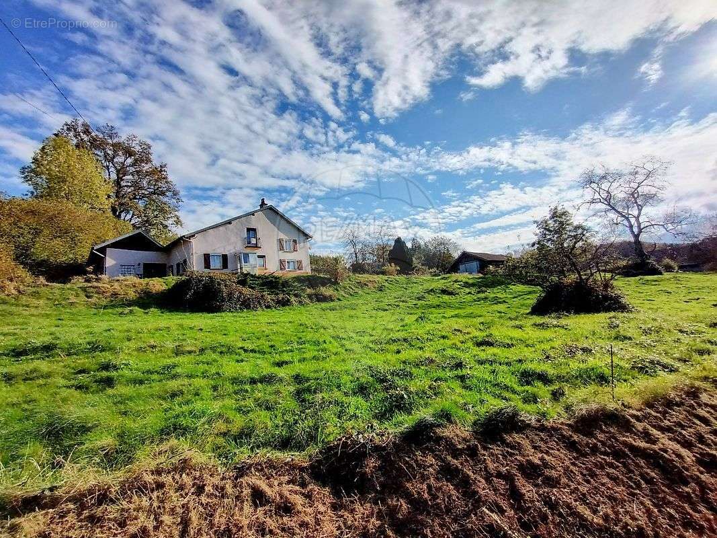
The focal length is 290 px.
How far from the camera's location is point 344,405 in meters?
4.55

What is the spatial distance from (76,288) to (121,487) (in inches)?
751

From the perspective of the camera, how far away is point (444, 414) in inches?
156

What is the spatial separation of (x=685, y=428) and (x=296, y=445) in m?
4.95

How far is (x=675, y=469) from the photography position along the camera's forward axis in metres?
2.99

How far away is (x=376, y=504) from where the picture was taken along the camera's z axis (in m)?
2.77

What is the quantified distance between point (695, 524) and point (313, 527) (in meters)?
3.27

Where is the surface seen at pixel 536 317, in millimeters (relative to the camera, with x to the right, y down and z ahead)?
(6992, 1913, 11320)

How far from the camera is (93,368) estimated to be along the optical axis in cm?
623

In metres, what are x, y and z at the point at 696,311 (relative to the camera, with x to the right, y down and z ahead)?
(12.60, 1.57, 10.75)

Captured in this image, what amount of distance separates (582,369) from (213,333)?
10.1 meters

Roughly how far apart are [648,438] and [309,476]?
400cm

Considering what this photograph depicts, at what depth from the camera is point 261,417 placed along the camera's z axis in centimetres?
423

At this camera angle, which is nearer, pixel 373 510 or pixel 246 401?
pixel 373 510

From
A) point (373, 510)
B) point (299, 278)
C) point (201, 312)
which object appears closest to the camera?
point (373, 510)

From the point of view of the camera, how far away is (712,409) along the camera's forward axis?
4.01 meters

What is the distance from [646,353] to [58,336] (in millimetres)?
15533

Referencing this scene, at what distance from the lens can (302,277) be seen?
24906 mm

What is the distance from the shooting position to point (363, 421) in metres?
4.03

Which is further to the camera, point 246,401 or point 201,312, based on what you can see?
point 201,312

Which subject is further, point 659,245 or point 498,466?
point 659,245

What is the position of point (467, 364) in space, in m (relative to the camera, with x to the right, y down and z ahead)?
(2.31, 2.01, 6.11)

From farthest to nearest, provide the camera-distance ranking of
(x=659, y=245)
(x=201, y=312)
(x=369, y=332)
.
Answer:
(x=659, y=245) → (x=201, y=312) → (x=369, y=332)
